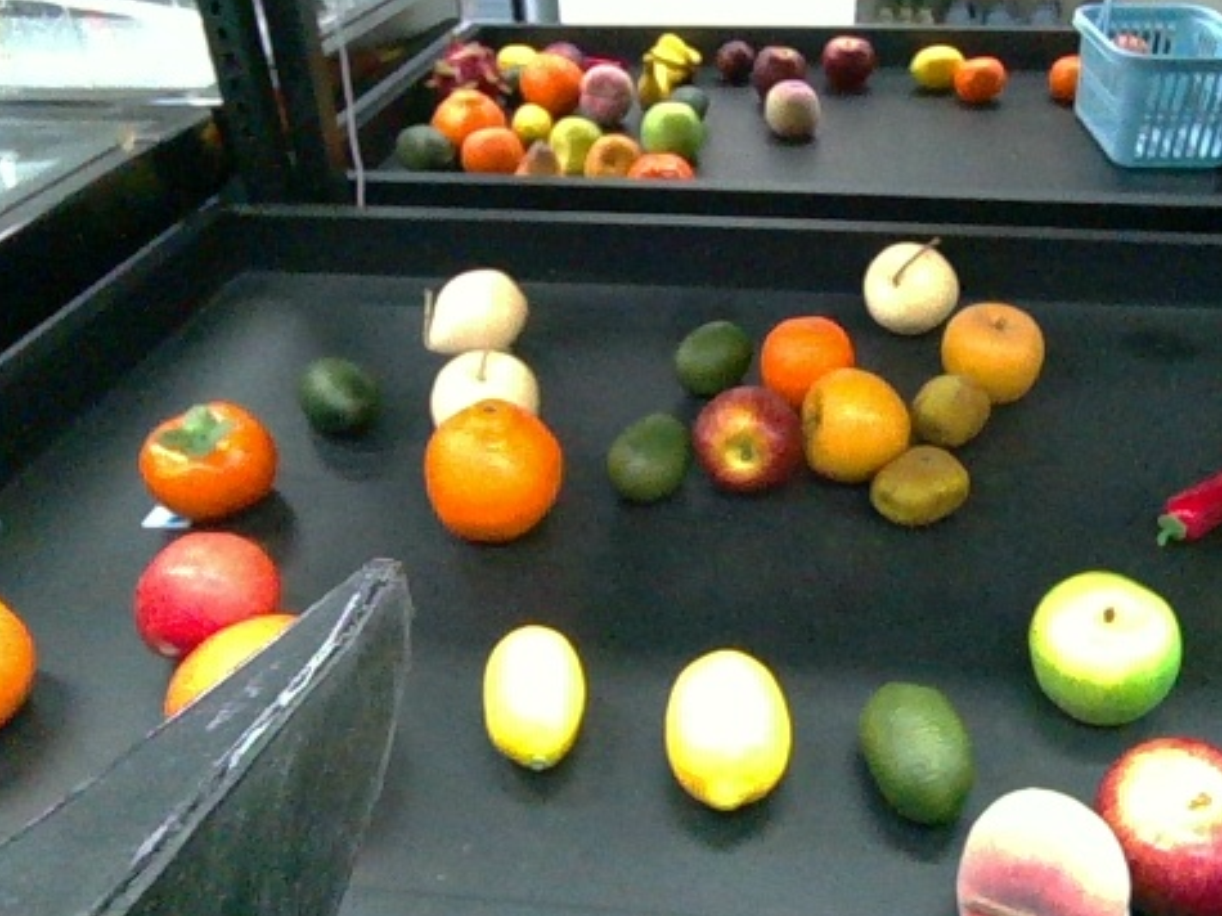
To fit around the green avocado at column 914, row 752, the fingers should spread 6.0 centimetres.
To fit around the green apple at column 1107, row 647, the fingers should spread 8.4 centimetres.
From the lens, the orange at column 495, row 469 is about 68.9 centimetres away.
The green avocado at column 914, row 752 sits 52.7 centimetres from the camera.
The distance from the camera to the black shelf tray at column 1146, row 410 is 87.9 centimetres.
